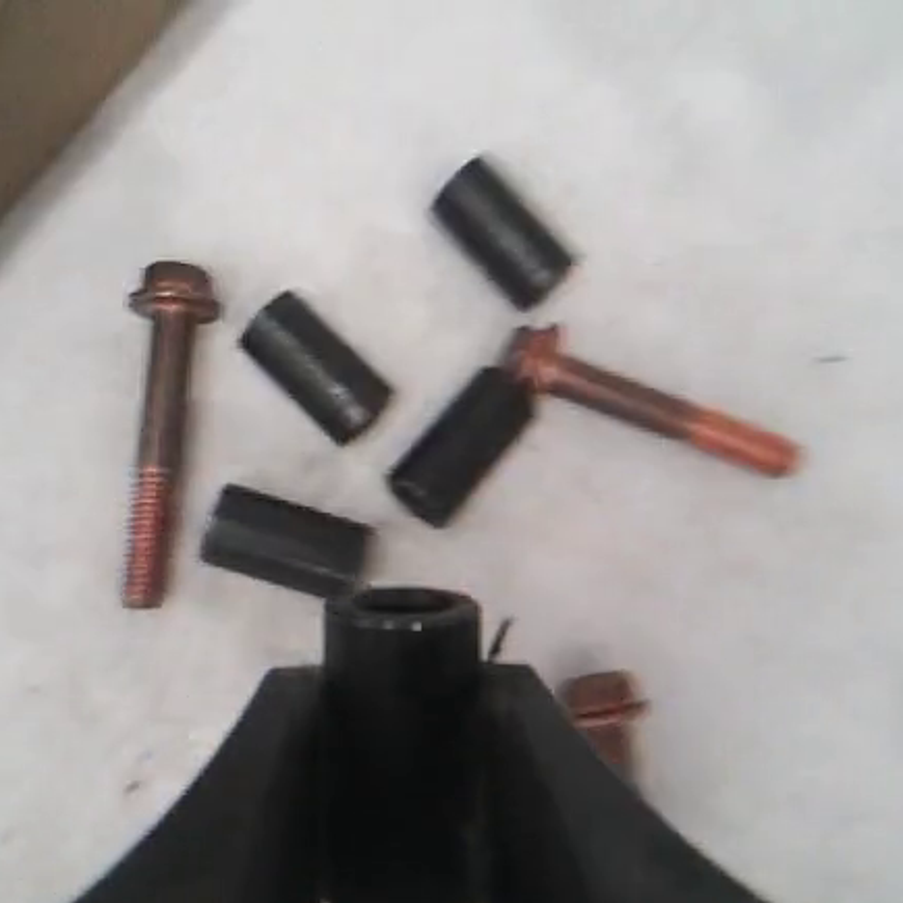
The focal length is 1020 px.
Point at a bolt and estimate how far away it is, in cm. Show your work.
Position in the image: (173, 299)
Endpoints: (168, 554), (175, 263)
Size in the image = sqrt((175 - 168)**2 + (554 - 263)**2) = 291 px
Actual size ~ 6.8 cm
Depth = focal length * actual size / size in the image = 1020 * 6.8 / 291 = 23.8 cm
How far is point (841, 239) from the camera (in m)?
0.268
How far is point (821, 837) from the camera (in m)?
0.241
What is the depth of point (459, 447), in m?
0.237
